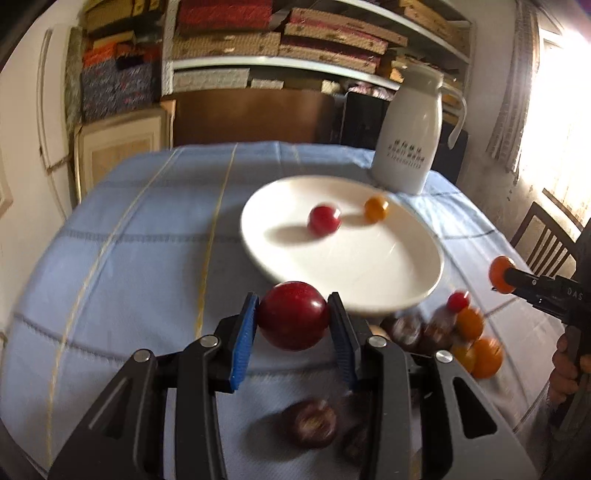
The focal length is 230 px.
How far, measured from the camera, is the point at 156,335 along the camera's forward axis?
6.59 inches

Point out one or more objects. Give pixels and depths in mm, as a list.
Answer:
- tall white jug (410, 148): 394 mm
- white plate (355, 273): 246 mm
- small orange fruit (376, 209): 314 mm
- desk (140, 236): 259 mm
- red cherry tomato (458, 301): 210 mm
- small red fruit (324, 220): 267 mm

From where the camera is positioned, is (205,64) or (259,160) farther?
(205,64)

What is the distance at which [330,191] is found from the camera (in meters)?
0.36

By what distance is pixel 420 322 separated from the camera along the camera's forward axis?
0.20 metres

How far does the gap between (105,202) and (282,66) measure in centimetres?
110.5

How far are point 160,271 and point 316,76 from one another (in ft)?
4.09

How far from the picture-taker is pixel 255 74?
0.94 metres

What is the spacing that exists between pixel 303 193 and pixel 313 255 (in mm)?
127

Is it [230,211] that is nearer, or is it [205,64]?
[230,211]

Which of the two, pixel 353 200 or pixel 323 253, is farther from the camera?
pixel 353 200

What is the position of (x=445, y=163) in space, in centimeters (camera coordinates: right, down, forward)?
(103.5, -54.6, 121.7)

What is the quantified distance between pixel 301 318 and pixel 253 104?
1144mm

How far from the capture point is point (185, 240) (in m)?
0.27

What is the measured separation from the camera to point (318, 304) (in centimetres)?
11.0

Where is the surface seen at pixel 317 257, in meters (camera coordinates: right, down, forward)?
(0.028, 0.017, 0.260)

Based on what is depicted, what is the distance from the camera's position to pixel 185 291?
21.0cm

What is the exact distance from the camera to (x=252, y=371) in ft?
0.52
